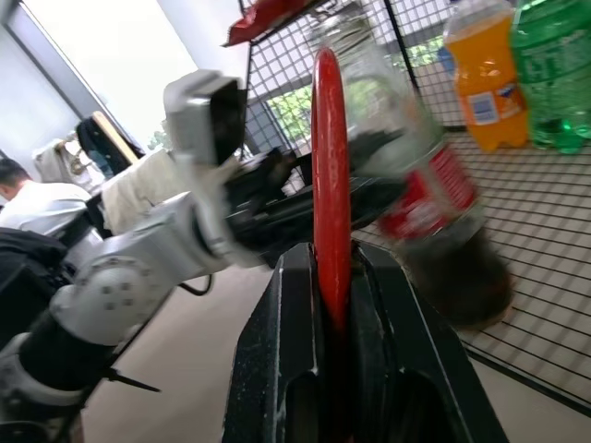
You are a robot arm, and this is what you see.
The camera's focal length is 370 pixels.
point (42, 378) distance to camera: 24.8 cm.
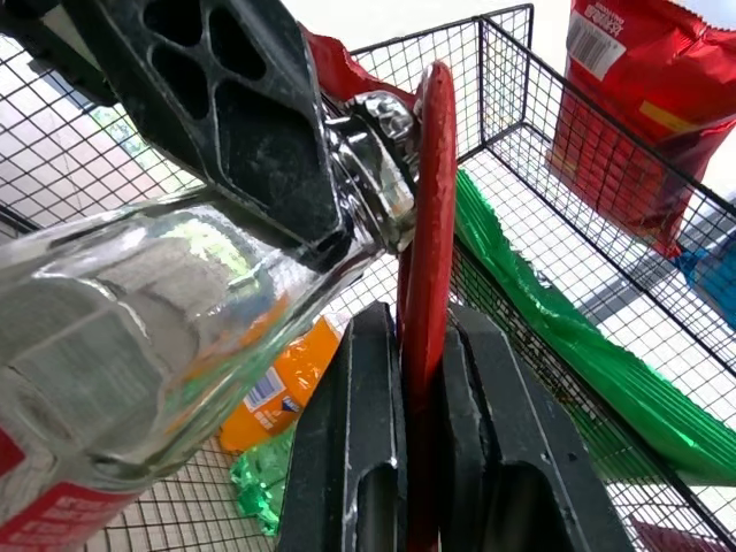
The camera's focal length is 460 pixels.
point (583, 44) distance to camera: 30.3 cm.
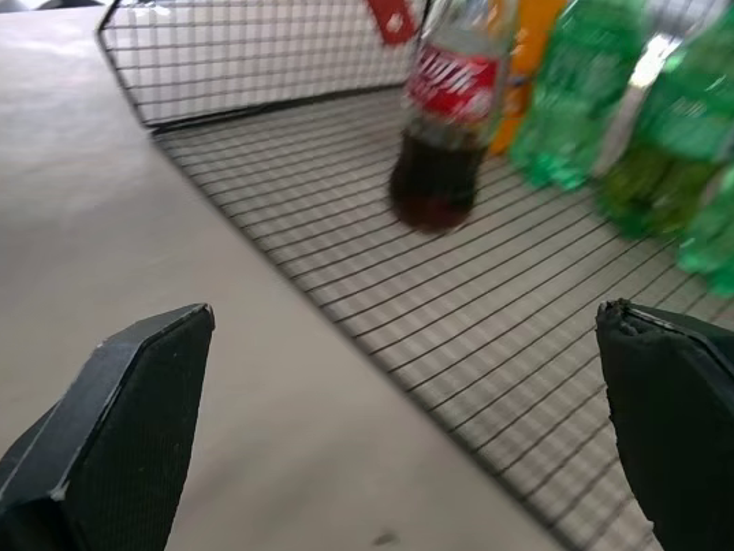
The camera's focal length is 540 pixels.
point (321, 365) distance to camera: 24.0 cm.
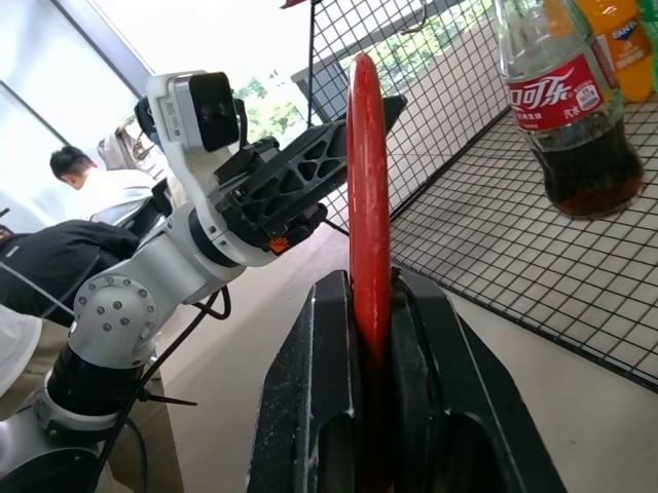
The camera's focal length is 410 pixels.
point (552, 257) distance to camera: 26.2 cm.
